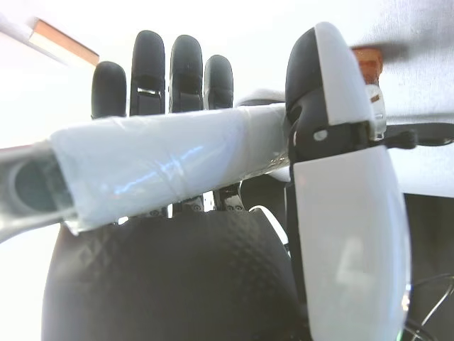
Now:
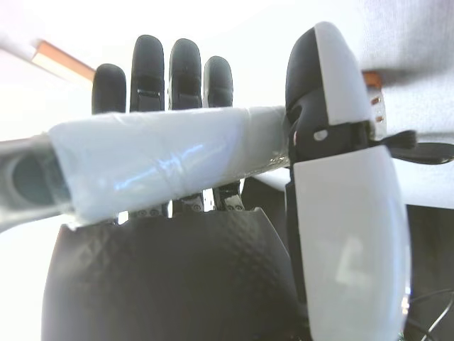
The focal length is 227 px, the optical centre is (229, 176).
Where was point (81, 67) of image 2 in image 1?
[78, 47]
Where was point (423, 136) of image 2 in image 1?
[425, 117]
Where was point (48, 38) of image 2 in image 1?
[44, 17]
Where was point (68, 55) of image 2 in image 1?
[65, 35]
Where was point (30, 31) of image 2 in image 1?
[26, 9]
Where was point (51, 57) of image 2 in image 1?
[48, 36]
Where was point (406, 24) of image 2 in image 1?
out of view
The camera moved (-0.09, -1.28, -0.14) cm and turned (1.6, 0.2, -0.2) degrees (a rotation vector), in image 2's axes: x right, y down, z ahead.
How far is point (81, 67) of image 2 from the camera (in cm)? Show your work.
In image 1: (78, 47)
Lens distortion: too large to triangulate
Depth ≈ 22.8 cm
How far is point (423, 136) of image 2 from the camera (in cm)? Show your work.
In image 1: (425, 117)
Lens distortion: too large to triangulate
Depth ≈ 23.1 cm
